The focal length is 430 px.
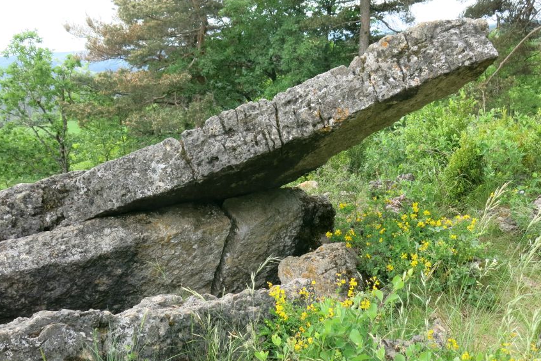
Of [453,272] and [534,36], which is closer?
[453,272]

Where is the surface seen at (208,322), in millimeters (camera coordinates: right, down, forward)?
(-479, 1088, 3298)

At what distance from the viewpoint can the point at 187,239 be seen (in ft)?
16.8

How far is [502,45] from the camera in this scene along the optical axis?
18.7 m

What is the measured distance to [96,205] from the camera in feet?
15.9

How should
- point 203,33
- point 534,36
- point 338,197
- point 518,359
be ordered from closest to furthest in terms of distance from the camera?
point 518,359
point 338,197
point 534,36
point 203,33

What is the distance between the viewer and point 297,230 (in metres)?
5.60

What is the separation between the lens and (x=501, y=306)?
3.71 metres

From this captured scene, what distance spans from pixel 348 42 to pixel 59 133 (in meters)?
16.8

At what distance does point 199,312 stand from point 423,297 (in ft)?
6.64

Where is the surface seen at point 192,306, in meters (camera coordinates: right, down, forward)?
(-0.63, 1.01, 3.46)

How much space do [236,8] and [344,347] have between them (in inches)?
869

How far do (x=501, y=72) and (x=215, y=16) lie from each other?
15058 millimetres

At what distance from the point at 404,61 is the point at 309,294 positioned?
260cm

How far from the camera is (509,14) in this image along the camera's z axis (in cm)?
1798

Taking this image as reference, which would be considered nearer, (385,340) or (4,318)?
(385,340)

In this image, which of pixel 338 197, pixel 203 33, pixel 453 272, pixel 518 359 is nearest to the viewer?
pixel 518 359

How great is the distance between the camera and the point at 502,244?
5144 millimetres

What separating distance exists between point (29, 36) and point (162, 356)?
27.6m

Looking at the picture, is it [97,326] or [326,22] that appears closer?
[97,326]

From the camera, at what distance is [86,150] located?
26367 millimetres

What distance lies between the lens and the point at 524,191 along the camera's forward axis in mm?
5820

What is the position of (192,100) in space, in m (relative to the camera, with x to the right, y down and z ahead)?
(-4.00, -4.10, 22.21)
